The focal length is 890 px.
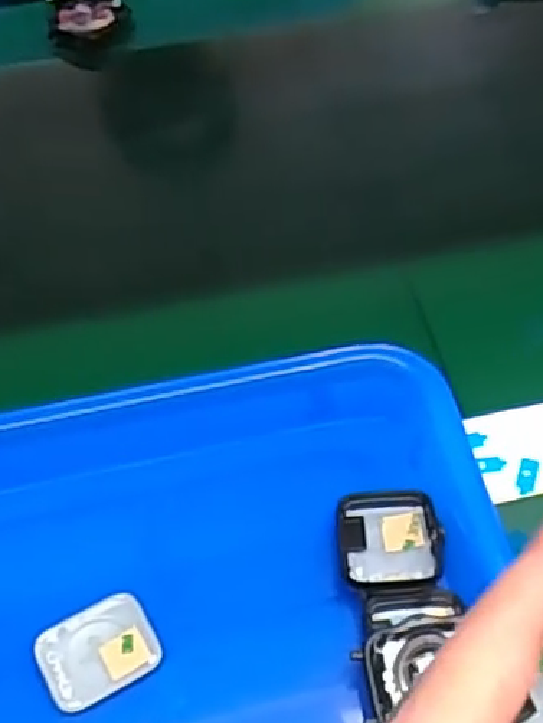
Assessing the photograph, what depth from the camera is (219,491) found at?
0.347m

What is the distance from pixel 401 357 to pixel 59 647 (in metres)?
0.168

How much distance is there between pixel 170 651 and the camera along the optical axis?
1.016ft

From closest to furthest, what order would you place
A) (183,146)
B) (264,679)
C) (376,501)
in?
(264,679)
(376,501)
(183,146)

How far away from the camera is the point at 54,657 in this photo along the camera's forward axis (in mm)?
308

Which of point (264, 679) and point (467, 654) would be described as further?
point (264, 679)

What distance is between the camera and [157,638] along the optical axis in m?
0.312

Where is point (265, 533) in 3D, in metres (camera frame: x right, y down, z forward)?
(-0.002, 0.066, 0.336)

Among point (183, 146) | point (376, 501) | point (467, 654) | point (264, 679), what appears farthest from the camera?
point (183, 146)

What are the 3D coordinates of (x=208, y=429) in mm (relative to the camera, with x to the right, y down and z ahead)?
(-25, 28, 356)

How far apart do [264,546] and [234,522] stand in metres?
0.016

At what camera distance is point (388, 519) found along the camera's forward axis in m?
0.334

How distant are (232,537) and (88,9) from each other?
364 mm

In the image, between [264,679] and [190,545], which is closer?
[264,679]

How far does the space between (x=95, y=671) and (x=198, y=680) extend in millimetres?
36

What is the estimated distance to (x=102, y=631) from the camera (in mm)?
314

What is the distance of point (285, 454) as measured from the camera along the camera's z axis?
0.350 metres

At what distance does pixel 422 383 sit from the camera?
34.7 cm

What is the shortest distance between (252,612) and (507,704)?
156mm

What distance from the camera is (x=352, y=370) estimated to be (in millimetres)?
354

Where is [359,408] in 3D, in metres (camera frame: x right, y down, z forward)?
(0.035, 0.019, 0.349)

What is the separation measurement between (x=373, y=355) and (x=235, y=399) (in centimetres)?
5.8
